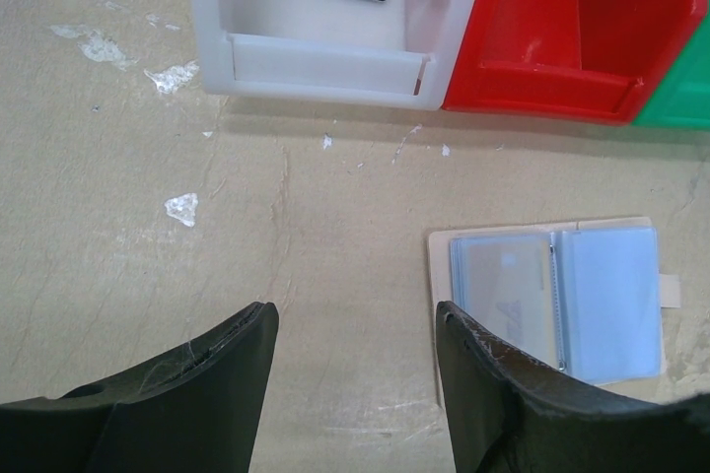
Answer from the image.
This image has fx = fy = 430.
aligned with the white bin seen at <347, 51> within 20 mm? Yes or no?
No.
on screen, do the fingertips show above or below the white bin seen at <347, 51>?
Below.
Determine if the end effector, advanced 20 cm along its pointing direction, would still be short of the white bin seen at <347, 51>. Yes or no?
No.
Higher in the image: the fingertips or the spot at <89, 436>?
The fingertips.
